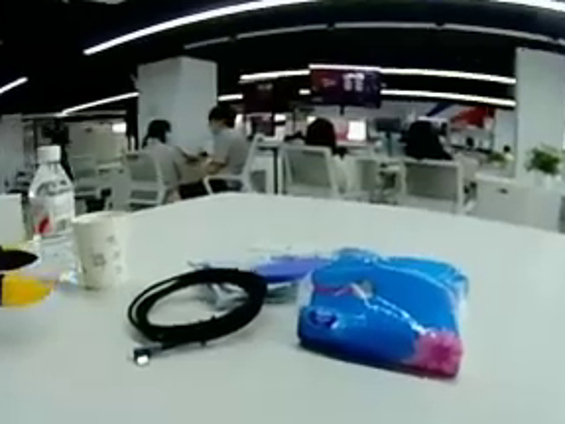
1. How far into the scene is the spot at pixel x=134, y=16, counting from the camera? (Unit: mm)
4310
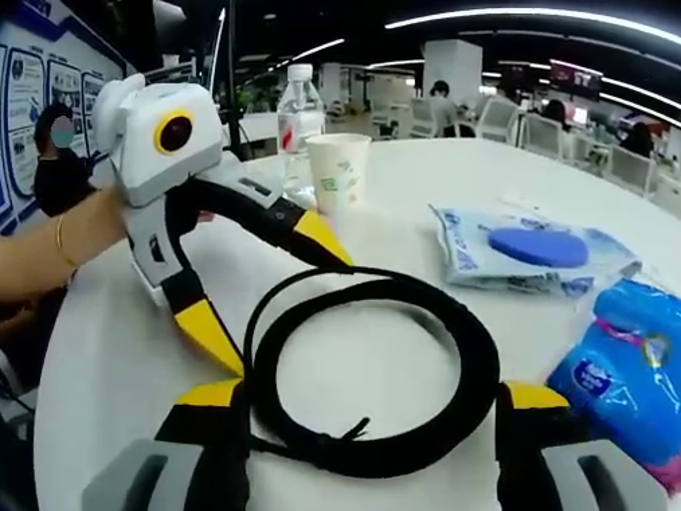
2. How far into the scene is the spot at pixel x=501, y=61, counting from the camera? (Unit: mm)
3470
